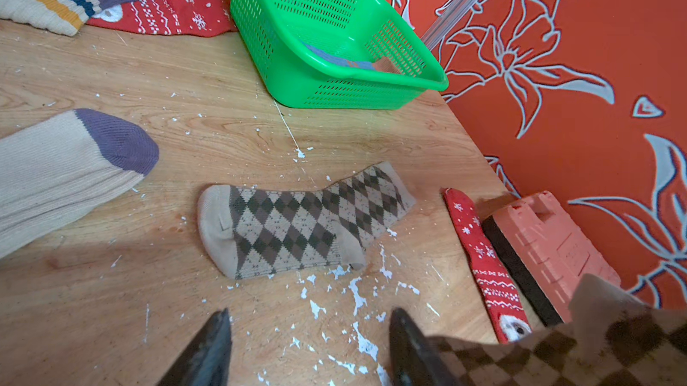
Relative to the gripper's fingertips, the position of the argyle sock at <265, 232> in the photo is higher.
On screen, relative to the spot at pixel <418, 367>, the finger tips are higher.
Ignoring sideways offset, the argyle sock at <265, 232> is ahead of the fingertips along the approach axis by 14 cm.
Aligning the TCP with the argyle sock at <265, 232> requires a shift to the left.
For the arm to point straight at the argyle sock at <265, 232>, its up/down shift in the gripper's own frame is 8 cm down.
